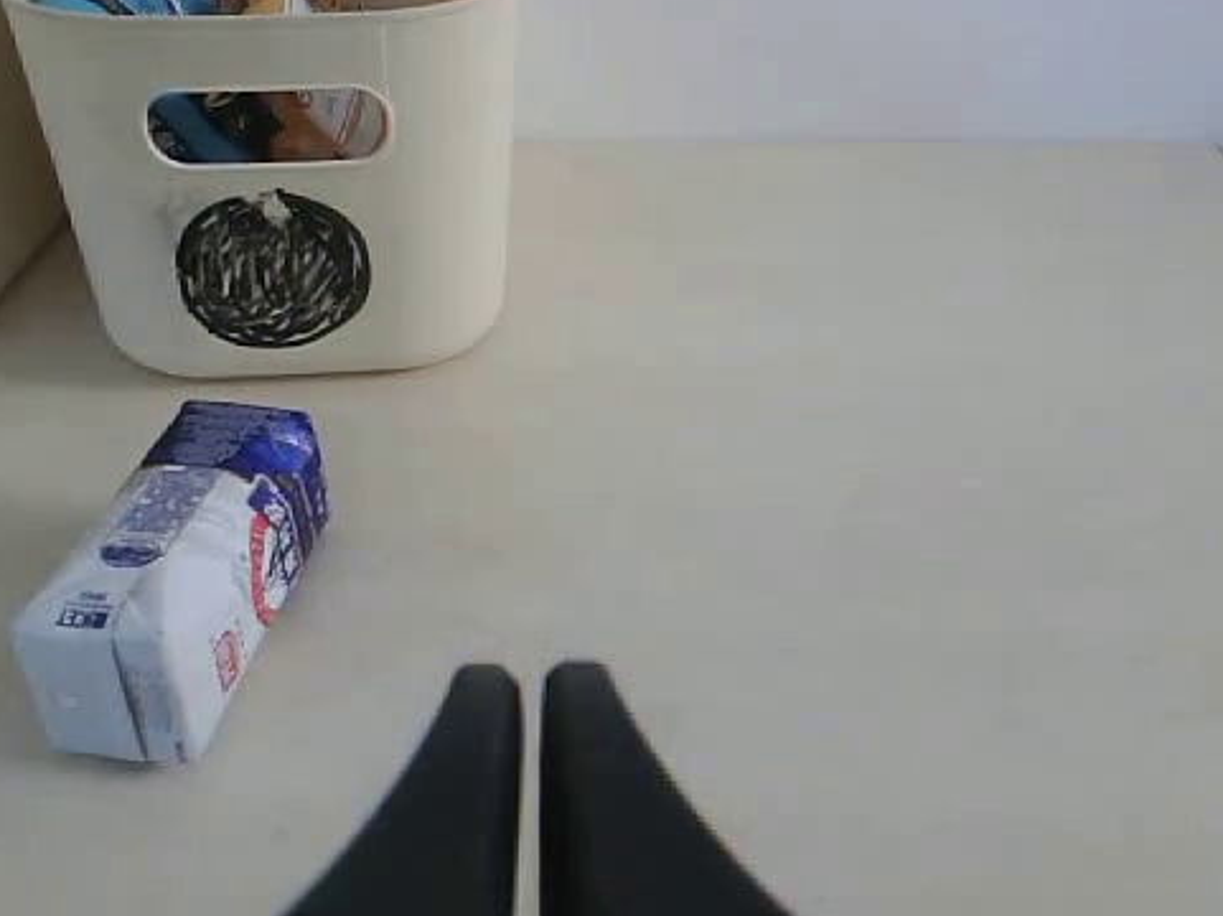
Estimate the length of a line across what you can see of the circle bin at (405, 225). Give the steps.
True size ~ 15.8 cm
Edge pixels: (41, 117), (512, 117)
Apparent size = 512 - 41 = 471 px
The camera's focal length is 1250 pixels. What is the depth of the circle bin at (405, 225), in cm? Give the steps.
Depth = focal length * true size / apparent size = 1250 * 15.8 / 471 = 41.9 cm
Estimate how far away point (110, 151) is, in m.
0.417
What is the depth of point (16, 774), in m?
0.329
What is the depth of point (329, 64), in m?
0.399
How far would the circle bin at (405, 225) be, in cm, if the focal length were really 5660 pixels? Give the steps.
Depth = focal length * true size / apparent size = 5660 * 15.8 / 471 = 189.9 cm
